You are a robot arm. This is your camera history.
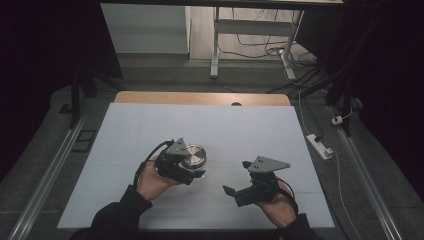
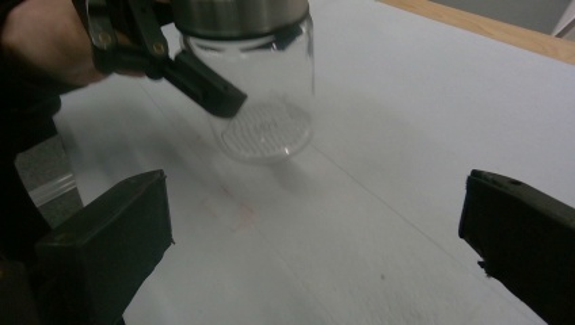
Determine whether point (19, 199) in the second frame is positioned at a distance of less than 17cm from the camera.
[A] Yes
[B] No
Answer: [B]
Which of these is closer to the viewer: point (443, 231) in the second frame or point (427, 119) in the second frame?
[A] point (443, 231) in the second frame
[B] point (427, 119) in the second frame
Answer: [A]
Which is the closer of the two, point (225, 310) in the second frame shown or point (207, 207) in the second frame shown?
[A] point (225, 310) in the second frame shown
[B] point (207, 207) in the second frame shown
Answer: [A]
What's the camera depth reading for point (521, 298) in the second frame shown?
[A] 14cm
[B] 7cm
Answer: [B]
